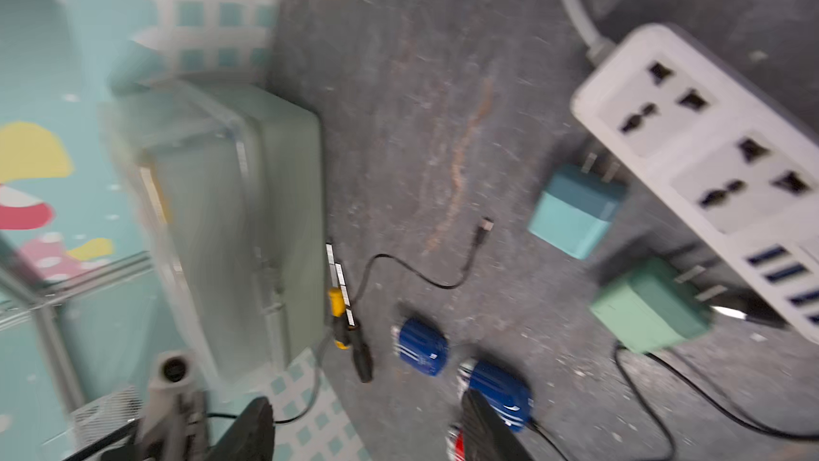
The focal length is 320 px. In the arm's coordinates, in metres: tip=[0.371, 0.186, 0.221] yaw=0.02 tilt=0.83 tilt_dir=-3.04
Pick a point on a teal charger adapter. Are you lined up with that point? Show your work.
Teal charger adapter: pixel (579, 201)
Going straight down, the gripper lands at: (584, 220)
Gap right in the image ≈ -0.006 m
Gap up in the image ≈ 0.010 m
Image right, in the arm's axes = (cos(yaw), sin(yaw)) = (cos(0.02), sin(0.02)) = (1.000, 0.020)
Image up, in the arm's axes = (-sin(yaw), cos(yaw)) = (-0.020, 1.000)
Move = gap right × image right + gap up × image up = -0.006 × (1.000, 0.020) + 0.010 × (-0.020, 1.000) = (-0.006, 0.010) m
New position = tip + move = (0.371, 0.186) + (-0.006, 0.010) = (0.365, 0.196) m
Distance to move = √((-0.006)² + 0.010²) = 0.012 m
Lined up (within 0.02 m)? 0.012 < 0.02, so yes
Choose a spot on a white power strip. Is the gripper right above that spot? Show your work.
White power strip: pixel (729, 159)
Going straight down, the gripper lands at: (584, 220)
Gap right in the image ≈ 0.047 m
Gap up in the image ≈ 0.047 m
Image right, in the arm's axes = (cos(yaw), sin(yaw)) = (cos(0.02), sin(0.02)) = (1.000, 0.020)
Image up, in the arm's axes = (-sin(yaw), cos(yaw)) = (-0.020, 1.000)
Move = gap right × image right + gap up × image up = 0.047 × (1.000, 0.020) + 0.047 × (-0.020, 1.000) = (0.046, 0.048) m
New position = tip + move = (0.371, 0.186) + (0.046, 0.048) = (0.417, 0.234) m
Distance to move = √(0.046² + 0.048²) = 0.066 m
Lined up (within 0.02 m)? 0.066 ≥ 0.02, so no
